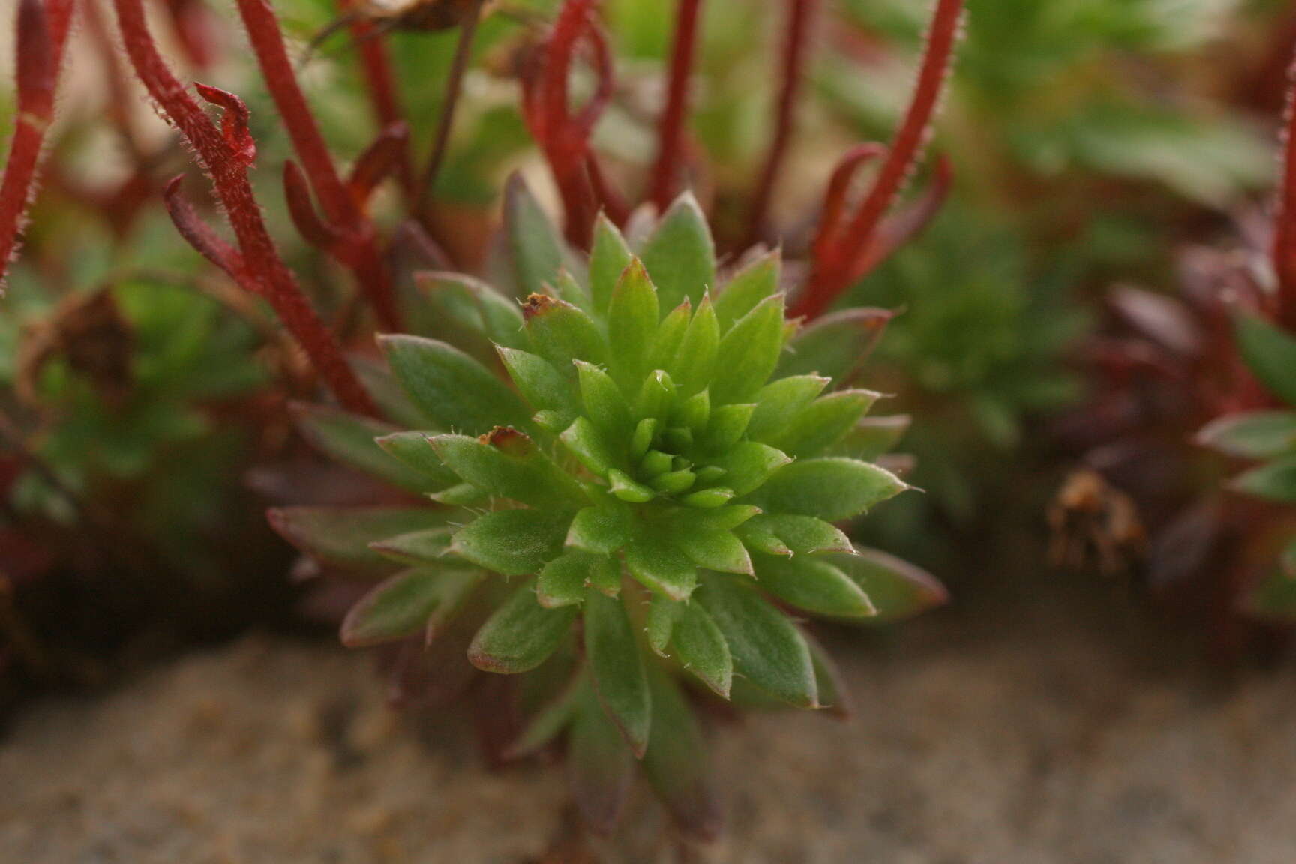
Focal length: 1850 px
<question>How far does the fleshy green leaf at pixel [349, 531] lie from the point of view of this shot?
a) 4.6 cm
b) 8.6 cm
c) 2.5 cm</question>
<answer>b</answer>
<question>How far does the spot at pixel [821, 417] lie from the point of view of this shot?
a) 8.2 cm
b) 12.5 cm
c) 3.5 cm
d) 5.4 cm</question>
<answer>a</answer>
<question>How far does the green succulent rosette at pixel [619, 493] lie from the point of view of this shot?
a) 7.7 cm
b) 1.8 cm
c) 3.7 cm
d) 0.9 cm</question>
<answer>a</answer>
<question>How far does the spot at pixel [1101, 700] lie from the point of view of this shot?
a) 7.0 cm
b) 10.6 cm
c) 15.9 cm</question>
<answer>b</answer>
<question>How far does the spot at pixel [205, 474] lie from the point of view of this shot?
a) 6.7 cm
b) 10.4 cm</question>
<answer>b</answer>
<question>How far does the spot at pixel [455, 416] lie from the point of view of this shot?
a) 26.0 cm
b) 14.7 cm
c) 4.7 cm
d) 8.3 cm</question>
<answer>d</answer>
